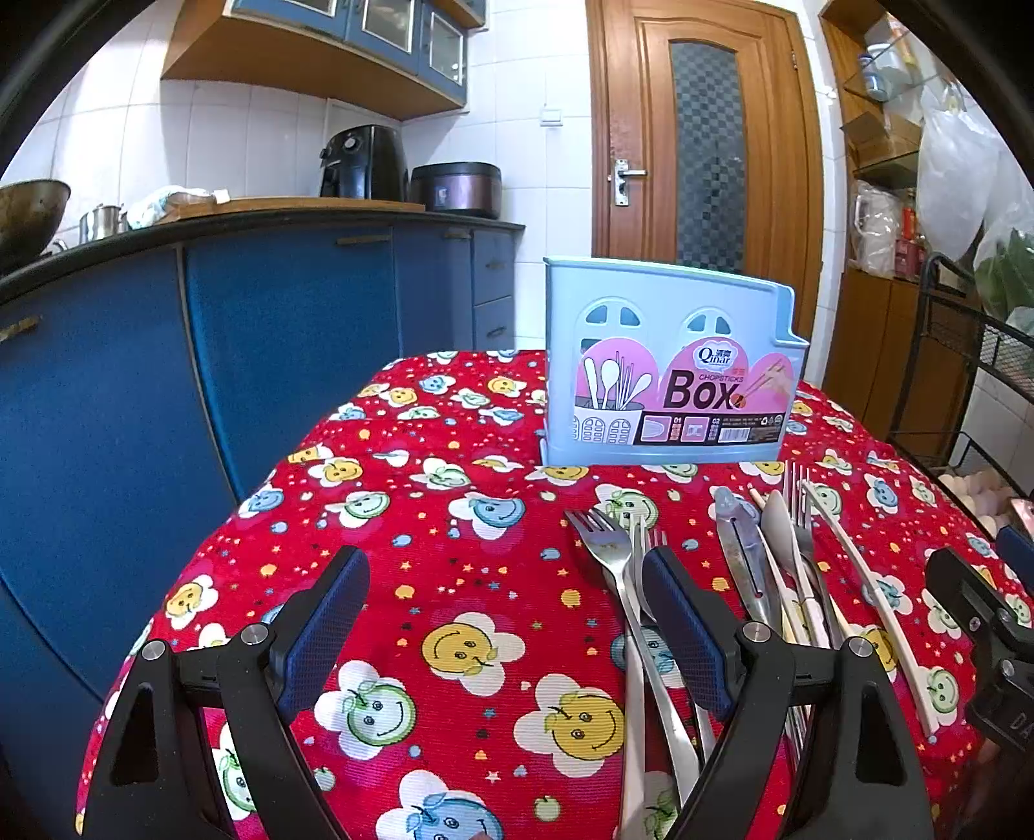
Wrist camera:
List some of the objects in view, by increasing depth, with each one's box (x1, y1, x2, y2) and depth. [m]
- silver fork: [565, 509, 700, 805]; 0.171 m
- silver fork: [635, 528, 716, 764]; 0.193 m
- silver fork: [785, 462, 845, 649]; 0.195 m
- light blue plastic box: [542, 258, 808, 466]; 0.207 m
- wooden cutting board: [160, 196, 426, 224]; 0.359 m
- black air fryer: [320, 125, 408, 202]; 0.776 m
- rice cooker: [410, 162, 501, 220]; 1.068 m

